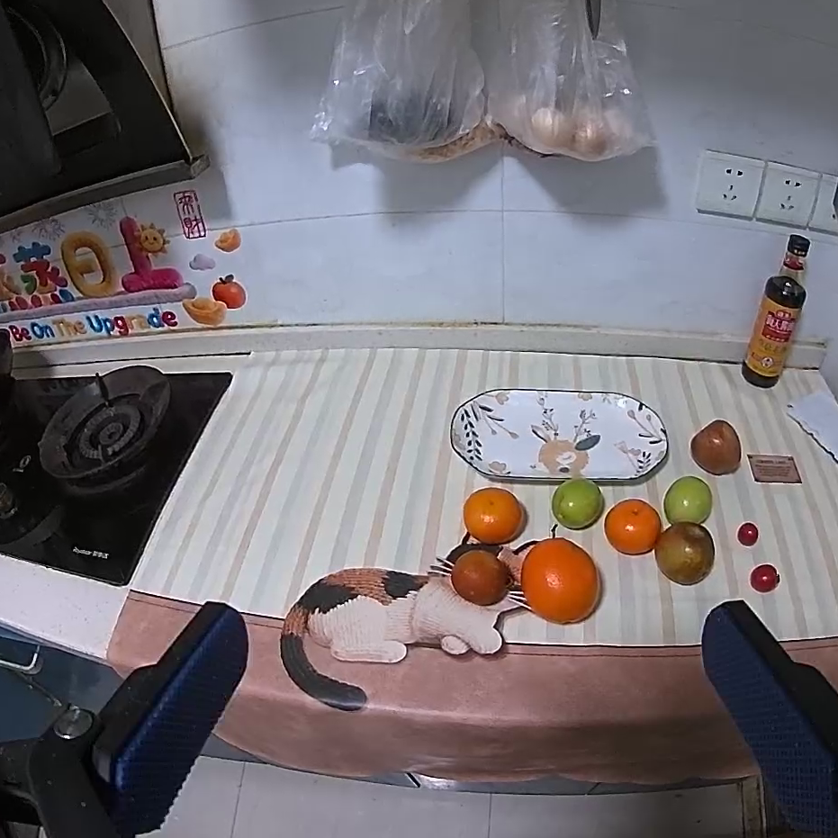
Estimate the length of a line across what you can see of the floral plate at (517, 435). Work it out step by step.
Actual span ≈ 27.5 cm
Opposite edges: (450, 434), (666, 434)
Span in the image = 666 - 450 = 216 px
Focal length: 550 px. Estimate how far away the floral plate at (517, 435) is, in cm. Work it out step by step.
Depth = focal length · actual span / span in the image = 550 · 27.5 / 216 = 70.0 cm
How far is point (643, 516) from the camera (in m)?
0.564
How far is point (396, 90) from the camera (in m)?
0.475
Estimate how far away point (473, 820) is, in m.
0.984
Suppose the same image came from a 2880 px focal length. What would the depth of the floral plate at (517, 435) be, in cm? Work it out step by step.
Depth = focal length · actual span / span in the image = 2880 · 27.5 / 216 = 366.7 cm
